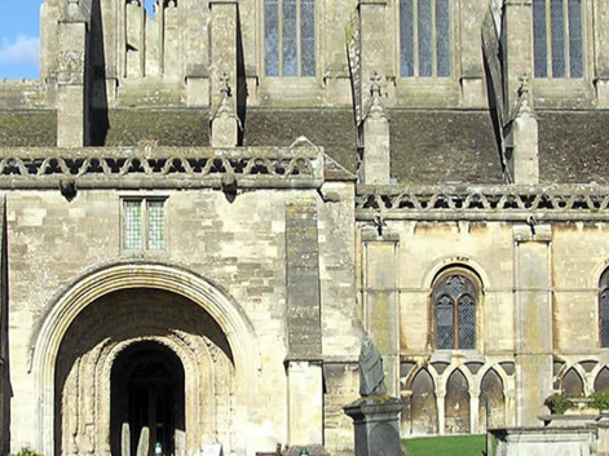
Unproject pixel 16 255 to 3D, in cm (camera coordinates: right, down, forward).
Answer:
(-629, 59, 3218)

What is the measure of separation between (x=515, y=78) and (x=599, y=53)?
517 centimetres

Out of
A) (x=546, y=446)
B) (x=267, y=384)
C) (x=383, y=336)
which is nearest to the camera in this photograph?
(x=546, y=446)

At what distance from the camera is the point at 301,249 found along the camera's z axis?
3216cm

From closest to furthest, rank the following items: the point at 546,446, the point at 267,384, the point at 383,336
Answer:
the point at 546,446 < the point at 267,384 < the point at 383,336

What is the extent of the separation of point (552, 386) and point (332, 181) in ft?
28.4

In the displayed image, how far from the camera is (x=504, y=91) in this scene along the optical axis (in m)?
43.5

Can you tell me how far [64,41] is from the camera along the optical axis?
41513 mm

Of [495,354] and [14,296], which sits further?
[495,354]

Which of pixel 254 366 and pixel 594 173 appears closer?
pixel 254 366

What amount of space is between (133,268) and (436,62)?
1758cm

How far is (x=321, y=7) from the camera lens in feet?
153

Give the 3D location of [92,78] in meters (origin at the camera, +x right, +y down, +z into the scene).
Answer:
(-6.36, -4.49, 44.44)

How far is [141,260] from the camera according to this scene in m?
32.2

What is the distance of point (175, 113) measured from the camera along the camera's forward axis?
1750 inches

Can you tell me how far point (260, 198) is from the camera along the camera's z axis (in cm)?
3273

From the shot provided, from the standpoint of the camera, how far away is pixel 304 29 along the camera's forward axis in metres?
46.9

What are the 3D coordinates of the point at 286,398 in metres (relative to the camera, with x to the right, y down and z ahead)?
(-0.39, 3.64, 31.52)

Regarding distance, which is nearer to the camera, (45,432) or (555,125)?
(45,432)

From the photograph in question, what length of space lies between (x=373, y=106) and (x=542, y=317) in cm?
732

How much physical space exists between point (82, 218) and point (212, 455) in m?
5.92

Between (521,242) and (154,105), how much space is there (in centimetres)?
1239

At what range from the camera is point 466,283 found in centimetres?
4046
